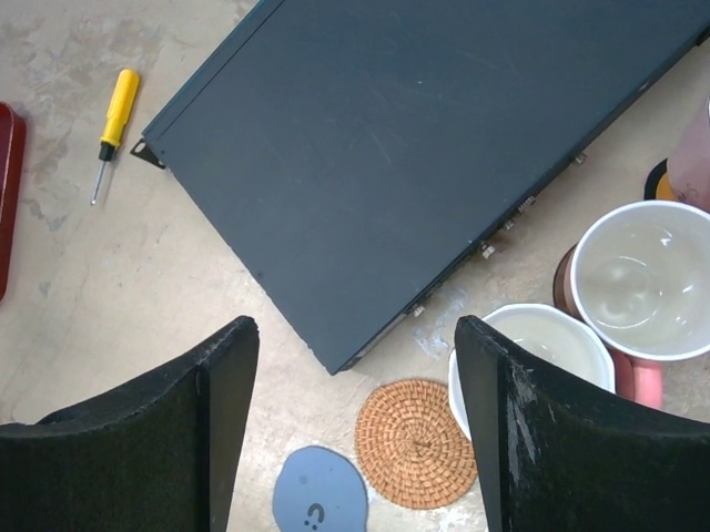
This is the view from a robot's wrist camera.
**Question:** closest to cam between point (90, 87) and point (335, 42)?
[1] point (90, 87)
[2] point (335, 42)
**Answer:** 2

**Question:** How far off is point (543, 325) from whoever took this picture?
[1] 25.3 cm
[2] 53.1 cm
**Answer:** 1

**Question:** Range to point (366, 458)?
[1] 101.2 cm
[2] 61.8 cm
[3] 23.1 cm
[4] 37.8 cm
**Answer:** 4

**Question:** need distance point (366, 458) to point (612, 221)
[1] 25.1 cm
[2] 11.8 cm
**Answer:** 1

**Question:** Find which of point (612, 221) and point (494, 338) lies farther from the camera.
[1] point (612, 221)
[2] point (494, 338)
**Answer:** 1

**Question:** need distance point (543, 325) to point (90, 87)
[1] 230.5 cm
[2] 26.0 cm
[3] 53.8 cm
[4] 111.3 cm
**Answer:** 3

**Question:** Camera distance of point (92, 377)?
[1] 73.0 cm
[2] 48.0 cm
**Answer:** 2

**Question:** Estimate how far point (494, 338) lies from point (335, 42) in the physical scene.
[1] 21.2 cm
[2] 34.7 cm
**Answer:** 2

